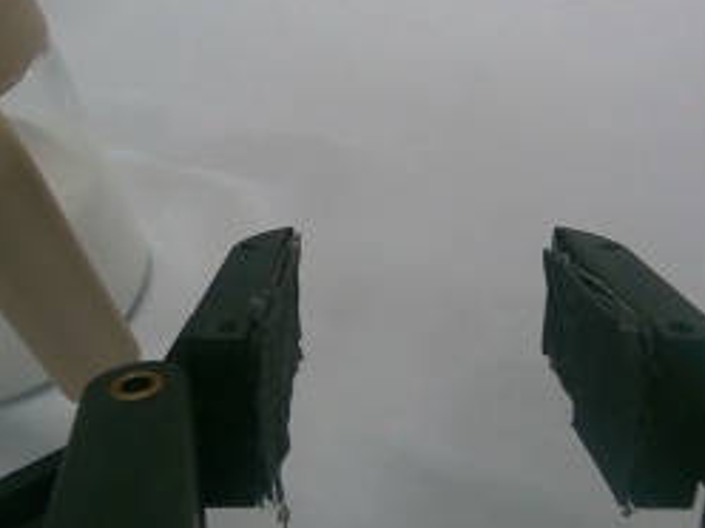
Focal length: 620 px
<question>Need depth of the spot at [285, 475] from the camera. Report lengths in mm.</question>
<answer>142</answer>
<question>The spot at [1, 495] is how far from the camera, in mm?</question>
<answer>65</answer>
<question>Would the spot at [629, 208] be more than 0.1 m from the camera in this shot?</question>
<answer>Yes</answer>
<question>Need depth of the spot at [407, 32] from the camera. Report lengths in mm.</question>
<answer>294</answer>
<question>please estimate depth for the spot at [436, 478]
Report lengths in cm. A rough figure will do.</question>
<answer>14</answer>
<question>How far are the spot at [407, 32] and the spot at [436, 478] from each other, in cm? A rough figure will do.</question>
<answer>22</answer>
